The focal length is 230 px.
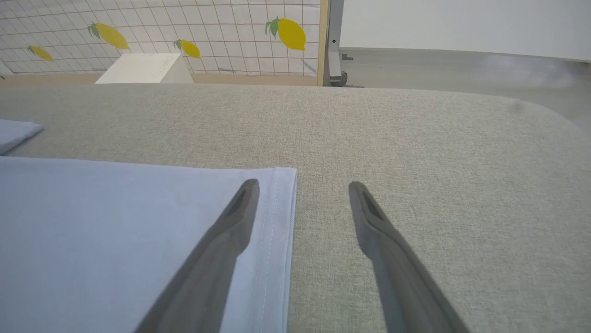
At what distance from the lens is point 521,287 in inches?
5.46

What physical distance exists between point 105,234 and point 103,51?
92.8cm

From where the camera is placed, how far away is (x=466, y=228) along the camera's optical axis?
162 mm

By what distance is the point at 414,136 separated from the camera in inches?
8.69

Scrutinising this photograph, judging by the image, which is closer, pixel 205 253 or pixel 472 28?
pixel 205 253

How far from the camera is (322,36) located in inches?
26.68

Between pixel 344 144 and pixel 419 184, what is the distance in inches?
2.83

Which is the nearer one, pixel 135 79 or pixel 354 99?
pixel 354 99

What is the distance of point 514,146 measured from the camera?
0.701ft

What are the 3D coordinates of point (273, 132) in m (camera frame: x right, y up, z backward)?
(-0.022, 0.032, -0.225)

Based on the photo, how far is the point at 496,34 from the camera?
78.7 cm

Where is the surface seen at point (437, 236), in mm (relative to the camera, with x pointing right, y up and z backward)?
(98, -50, -158)

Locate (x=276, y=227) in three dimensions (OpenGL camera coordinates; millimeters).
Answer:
(-14, -44, -162)

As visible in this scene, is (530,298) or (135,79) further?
(135,79)

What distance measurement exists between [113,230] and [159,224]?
33 millimetres

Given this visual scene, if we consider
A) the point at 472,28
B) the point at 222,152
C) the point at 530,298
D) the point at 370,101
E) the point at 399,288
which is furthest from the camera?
the point at 472,28

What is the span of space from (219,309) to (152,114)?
244 mm

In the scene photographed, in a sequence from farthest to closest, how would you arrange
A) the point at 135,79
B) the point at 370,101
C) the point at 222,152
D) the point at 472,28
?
the point at 472,28
the point at 135,79
the point at 370,101
the point at 222,152

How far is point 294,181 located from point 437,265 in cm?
11.3

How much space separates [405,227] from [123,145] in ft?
0.844

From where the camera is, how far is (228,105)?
0.849 ft

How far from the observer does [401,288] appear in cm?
6.2

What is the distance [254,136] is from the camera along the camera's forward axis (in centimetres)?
22.2
